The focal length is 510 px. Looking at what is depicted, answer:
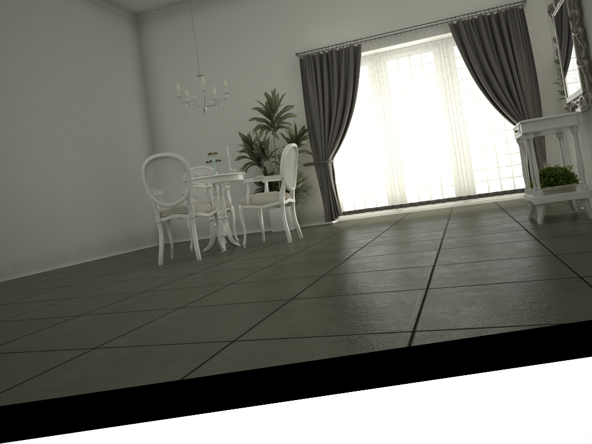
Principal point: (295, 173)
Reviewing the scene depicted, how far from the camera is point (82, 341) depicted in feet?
6.83

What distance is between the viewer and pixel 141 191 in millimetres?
8387

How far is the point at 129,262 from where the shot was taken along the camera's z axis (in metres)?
5.77

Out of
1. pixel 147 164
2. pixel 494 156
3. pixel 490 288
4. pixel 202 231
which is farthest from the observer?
pixel 202 231

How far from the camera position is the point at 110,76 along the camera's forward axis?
8.05m

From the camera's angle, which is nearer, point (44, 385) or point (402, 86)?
point (44, 385)

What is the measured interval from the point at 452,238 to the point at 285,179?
2.14 meters

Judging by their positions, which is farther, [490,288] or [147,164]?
[147,164]

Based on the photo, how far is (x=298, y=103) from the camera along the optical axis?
8.05 metres

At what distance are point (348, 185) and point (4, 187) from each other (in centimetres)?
454

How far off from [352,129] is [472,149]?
1747 mm

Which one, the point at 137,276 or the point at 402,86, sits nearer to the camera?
the point at 137,276

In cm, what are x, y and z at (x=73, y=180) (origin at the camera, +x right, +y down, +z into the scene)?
(-303, 9, 696)

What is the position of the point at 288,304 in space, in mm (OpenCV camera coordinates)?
(-32, 576, 2249)

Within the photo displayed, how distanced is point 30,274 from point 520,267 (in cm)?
564

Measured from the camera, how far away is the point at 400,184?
7469mm

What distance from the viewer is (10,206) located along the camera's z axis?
5.93 m

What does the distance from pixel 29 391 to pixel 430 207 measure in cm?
675

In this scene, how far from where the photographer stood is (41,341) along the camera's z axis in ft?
7.21

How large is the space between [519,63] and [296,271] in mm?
5132

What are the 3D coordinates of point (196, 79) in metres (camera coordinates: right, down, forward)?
(-1.68, -1.59, 8.61)

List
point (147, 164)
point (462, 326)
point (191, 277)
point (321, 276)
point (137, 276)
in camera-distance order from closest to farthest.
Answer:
point (462, 326)
point (321, 276)
point (191, 277)
point (137, 276)
point (147, 164)

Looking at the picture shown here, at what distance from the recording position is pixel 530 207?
4.43m
